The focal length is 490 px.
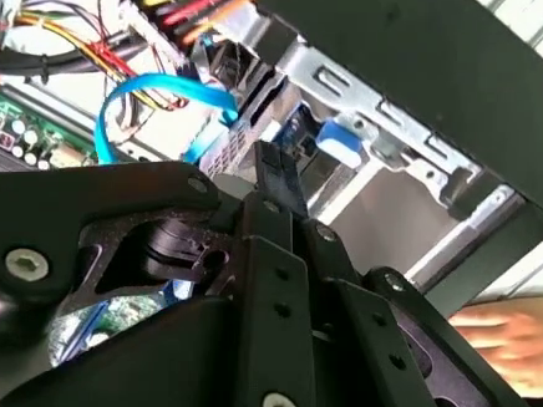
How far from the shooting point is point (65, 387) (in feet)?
0.195

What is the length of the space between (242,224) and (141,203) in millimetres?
29

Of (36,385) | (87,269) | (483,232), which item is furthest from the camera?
(483,232)

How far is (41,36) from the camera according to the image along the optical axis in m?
0.294

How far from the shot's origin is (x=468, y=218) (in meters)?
0.192

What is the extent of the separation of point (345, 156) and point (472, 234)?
2.37 inches

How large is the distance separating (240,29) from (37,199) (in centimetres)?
8.9

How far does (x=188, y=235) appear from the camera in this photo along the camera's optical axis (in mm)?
111

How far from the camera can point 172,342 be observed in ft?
0.246

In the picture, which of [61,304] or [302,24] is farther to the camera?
[302,24]

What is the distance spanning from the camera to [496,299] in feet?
1.476

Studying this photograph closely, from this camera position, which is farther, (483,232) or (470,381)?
(483,232)

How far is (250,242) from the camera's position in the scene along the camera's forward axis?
0.099 m

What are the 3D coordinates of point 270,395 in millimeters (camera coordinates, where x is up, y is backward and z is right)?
(-26, -66, 0)

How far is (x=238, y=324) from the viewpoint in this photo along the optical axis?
0.079 metres

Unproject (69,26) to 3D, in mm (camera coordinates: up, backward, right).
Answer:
(105, -283, -120)

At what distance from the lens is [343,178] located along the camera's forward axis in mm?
197

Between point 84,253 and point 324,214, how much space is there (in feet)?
0.414

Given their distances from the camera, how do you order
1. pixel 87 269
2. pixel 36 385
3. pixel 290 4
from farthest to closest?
pixel 290 4
pixel 87 269
pixel 36 385

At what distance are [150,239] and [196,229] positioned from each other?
1.1 centimetres

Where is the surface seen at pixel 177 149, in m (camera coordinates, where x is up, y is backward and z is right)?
(0.037, -0.340, -0.066)

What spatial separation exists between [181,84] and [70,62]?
0.086 m

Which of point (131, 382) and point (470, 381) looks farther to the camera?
point (470, 381)
